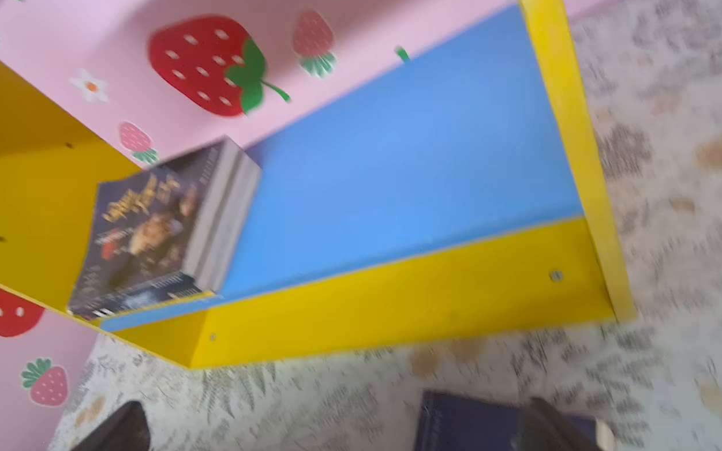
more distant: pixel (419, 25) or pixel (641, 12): Pixel (419, 25)
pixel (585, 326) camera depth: 0.31 m
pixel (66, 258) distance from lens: 0.42 m
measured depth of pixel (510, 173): 0.23 m
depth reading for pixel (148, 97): 0.63 m
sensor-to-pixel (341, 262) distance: 0.27 m
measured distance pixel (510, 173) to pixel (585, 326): 0.15 m
